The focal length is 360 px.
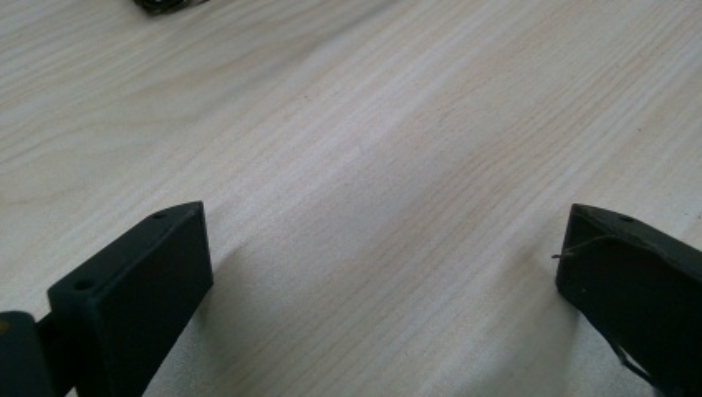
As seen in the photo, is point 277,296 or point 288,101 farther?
point 288,101

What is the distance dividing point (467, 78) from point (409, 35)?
0.030m

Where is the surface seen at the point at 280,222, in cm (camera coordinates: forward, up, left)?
(10.6, -0.7, 2.1)

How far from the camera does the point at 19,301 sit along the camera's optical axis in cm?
9.7

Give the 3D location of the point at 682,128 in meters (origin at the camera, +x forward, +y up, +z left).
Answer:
(0.118, 0.023, -0.110)

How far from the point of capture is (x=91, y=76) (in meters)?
0.132

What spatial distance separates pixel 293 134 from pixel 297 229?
0.033 metres

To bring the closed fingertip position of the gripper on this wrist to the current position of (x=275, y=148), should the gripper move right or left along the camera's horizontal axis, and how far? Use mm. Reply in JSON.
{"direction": "left", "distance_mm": 34}

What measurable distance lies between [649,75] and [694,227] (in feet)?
0.194

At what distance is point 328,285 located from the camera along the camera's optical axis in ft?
0.321

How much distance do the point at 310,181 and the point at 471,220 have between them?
50 millimetres

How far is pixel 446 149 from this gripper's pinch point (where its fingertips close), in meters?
0.032

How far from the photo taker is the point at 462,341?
0.091m

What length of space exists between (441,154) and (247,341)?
0.258ft

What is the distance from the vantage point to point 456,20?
5.59 inches

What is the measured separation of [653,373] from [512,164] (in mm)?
65

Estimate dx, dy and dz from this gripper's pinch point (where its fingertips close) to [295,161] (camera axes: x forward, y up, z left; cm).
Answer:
(0.1, 1.9, 2.7)

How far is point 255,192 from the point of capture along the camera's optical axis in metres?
0.110

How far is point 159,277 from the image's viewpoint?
0.066 m

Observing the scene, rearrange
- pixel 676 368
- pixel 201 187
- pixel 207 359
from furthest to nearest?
pixel 201 187 → pixel 207 359 → pixel 676 368

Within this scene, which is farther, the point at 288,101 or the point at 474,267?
the point at 288,101

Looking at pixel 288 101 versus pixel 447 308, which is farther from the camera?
pixel 288 101

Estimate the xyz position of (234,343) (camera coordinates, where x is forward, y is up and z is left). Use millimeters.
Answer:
(92, -37, 30)

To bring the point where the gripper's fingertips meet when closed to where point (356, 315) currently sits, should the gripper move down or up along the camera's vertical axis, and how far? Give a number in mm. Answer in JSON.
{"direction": "down", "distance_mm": 23}

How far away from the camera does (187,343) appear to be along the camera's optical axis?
92 mm

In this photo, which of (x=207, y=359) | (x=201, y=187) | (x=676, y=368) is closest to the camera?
(x=676, y=368)

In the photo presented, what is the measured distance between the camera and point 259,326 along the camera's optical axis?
0.093 metres
